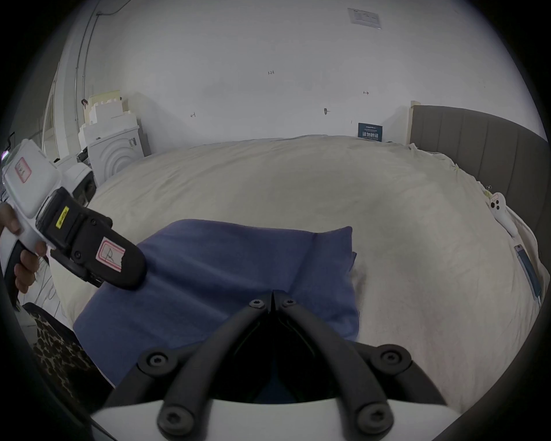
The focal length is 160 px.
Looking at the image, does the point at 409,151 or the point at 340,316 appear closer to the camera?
the point at 340,316

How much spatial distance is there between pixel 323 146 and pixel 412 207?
0.468 metres

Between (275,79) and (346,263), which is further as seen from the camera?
(275,79)

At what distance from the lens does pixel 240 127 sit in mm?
1038

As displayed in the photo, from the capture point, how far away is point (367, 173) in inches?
13.20

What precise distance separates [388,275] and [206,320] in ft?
0.555

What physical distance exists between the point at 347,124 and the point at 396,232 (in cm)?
101.5

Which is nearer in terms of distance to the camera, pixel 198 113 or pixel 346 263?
pixel 346 263

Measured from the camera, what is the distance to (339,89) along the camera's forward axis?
77.1 cm

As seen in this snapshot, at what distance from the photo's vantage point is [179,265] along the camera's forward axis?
13.7 centimetres

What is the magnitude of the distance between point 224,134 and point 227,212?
42.86 inches

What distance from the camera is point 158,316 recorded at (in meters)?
0.098

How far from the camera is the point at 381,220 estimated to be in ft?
0.660

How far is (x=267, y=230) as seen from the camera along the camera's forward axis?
0.171 m

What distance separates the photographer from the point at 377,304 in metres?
0.114

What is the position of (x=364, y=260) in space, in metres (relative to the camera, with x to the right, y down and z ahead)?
(0.093, 0.042, 0.153)

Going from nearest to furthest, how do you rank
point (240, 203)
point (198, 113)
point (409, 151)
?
1. point (240, 203)
2. point (409, 151)
3. point (198, 113)

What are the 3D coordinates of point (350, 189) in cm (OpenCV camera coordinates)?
(13.7, -5.7, 27.6)

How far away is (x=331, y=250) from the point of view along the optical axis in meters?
0.146

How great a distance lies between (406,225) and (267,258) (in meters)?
0.199

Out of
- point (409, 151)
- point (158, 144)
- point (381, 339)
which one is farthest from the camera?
point (158, 144)

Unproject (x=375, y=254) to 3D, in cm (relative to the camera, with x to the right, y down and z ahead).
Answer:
(11.0, 3.7, 15.7)

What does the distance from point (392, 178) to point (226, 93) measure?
1.164m
